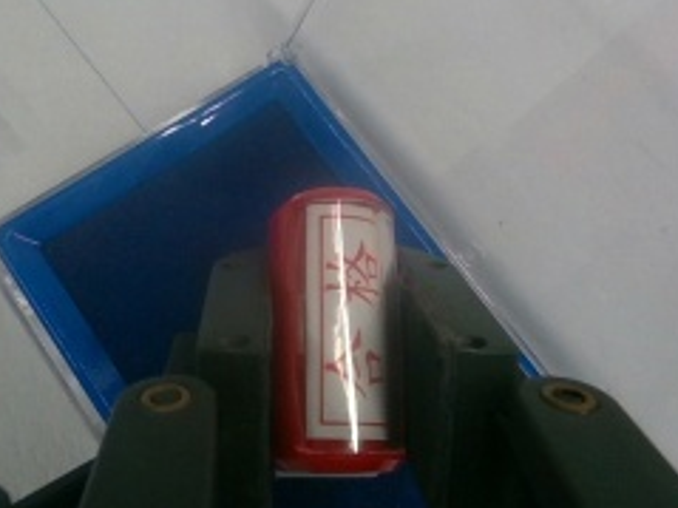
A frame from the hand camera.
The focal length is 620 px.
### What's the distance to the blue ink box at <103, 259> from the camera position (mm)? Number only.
132

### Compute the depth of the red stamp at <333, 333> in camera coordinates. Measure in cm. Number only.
9.2

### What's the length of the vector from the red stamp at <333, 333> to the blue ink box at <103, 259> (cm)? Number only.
6.6

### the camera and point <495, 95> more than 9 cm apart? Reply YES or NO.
YES

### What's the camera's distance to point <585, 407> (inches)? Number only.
2.8

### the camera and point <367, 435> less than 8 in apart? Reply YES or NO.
YES

